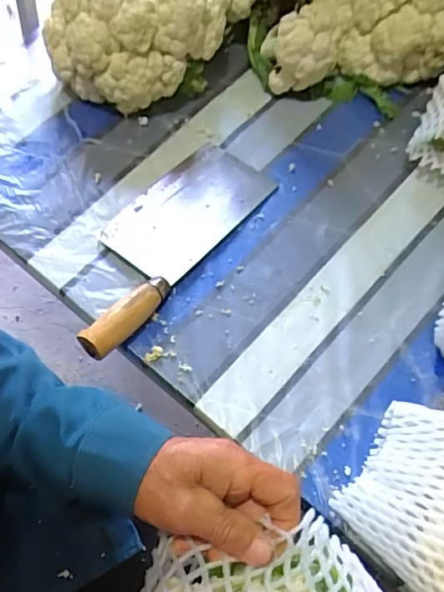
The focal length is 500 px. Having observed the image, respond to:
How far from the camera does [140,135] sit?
0.623m

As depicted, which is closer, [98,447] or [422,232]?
[98,447]

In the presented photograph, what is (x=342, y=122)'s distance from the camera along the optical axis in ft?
2.185

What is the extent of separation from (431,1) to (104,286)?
0.420 meters

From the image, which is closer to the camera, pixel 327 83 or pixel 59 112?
pixel 59 112

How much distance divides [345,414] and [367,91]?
38.9 centimetres

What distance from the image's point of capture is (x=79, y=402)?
31.6cm

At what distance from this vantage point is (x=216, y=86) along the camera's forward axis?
0.669 meters

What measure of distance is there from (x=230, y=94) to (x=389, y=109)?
0.175 m

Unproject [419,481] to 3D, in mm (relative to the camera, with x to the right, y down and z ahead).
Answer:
(143, 145, 386)

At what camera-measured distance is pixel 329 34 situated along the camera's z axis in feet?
2.031

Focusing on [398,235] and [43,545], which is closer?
[43,545]

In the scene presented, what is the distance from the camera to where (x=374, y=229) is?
0.585 meters

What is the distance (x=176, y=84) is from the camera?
24.16 inches

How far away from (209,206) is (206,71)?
0.575ft

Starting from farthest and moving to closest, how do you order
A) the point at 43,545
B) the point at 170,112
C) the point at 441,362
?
the point at 170,112
the point at 441,362
the point at 43,545

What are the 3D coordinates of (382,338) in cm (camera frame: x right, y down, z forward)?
(14.2, 5.2, 51.6)

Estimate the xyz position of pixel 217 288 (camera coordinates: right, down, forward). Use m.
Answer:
(-0.011, 0.003, 0.522)

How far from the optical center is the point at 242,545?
271 mm

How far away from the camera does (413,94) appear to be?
0.696 metres

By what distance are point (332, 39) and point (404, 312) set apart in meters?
0.284

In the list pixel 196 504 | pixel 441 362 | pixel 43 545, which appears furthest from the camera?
pixel 441 362

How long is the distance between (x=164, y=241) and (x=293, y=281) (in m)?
0.134
